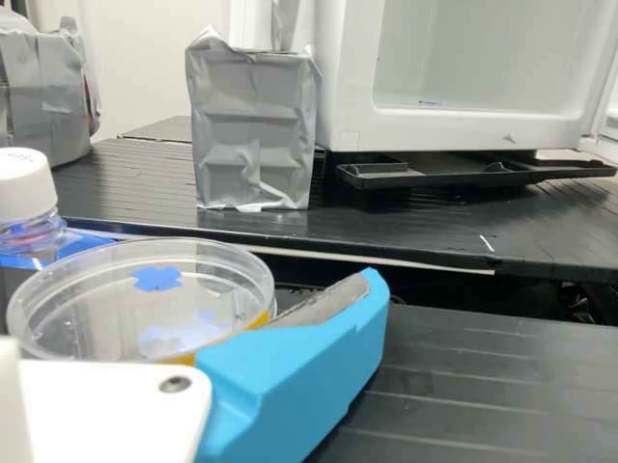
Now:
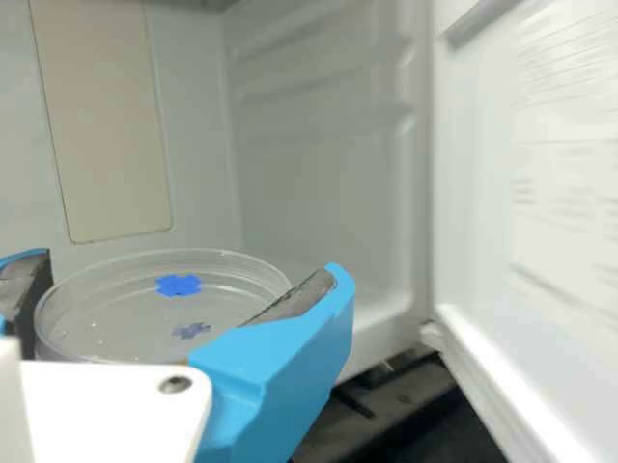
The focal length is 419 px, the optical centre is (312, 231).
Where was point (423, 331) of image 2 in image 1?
[581, 140]
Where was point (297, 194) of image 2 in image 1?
[497, 37]
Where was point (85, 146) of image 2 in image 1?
out of view
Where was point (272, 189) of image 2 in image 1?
[470, 35]
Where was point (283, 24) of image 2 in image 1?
out of view
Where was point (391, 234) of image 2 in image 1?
[582, 64]
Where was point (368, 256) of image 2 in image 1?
[554, 83]
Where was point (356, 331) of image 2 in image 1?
[545, 119]
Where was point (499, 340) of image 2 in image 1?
out of view
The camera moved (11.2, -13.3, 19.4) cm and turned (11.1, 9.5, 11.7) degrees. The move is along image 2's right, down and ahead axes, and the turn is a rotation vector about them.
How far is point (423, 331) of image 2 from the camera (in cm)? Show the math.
Match in image 1: (581, 140)
Lens distortion: small
Corrected for the turn = (581, 140) rotated by (-11.1, -9.5, -11.7) degrees = (472, 186)
Shift in y = 186 - 331 = -145 px
Pixels from centre = 186 - 231 = -45 px
Depth = (focal length · move down - pixels from centre · move ahead) / shift = (419 · (-13.3) - (-45) · 19.4) / (-145) = (-5572.7 - (-873)) / (-145) = -4699.7 / (-145) = 32.4 cm
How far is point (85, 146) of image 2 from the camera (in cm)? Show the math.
Match in image 1: out of view, so can't triangulate
Depth by eye ≈ 42.7 cm
